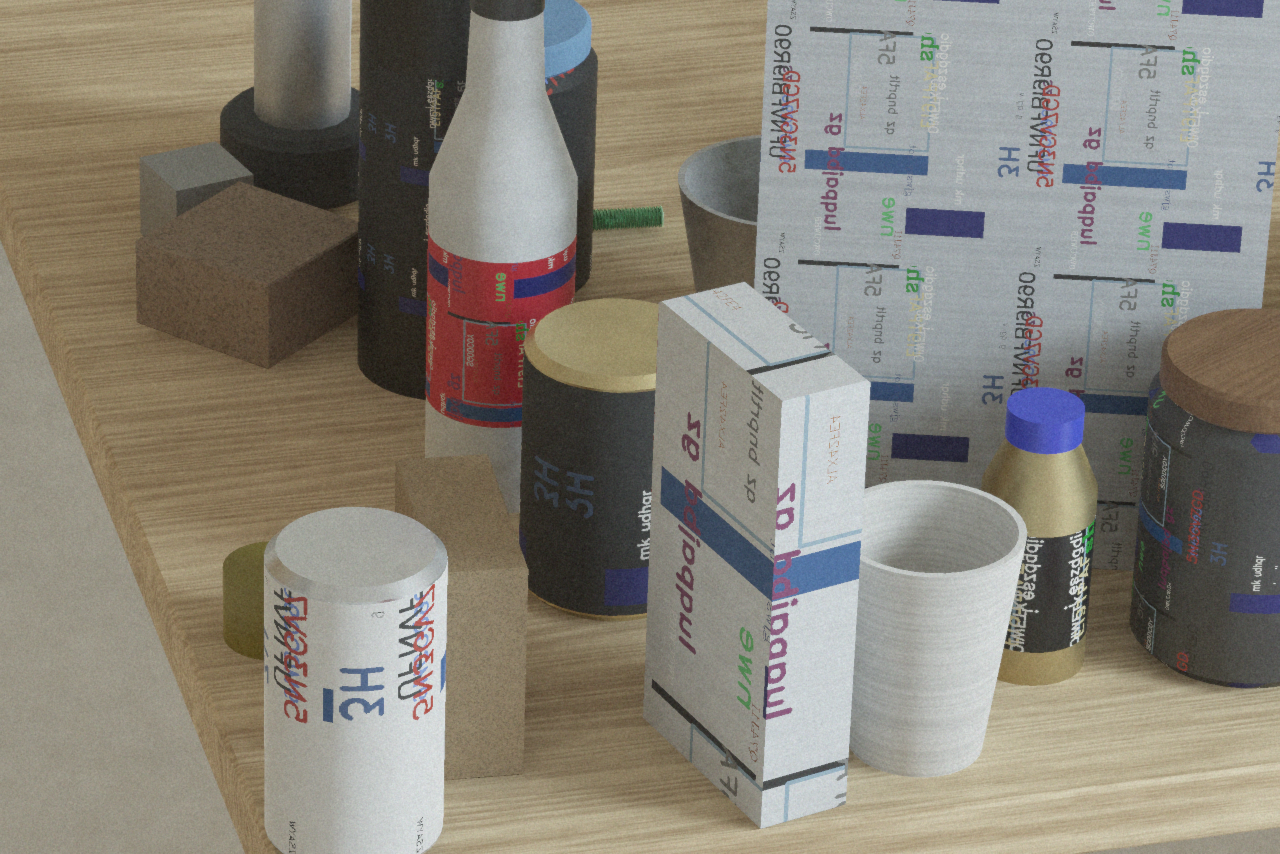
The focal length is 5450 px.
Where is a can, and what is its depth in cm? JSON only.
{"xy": [354, 684], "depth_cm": 195.1}
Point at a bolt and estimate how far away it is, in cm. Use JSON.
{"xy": [628, 218], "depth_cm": 245.5}
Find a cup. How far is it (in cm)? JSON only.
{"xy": [930, 623], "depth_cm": 202.4}
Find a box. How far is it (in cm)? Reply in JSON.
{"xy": [249, 274], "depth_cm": 232.6}
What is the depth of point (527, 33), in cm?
215.1
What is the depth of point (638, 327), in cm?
214.5
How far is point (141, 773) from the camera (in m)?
3.259
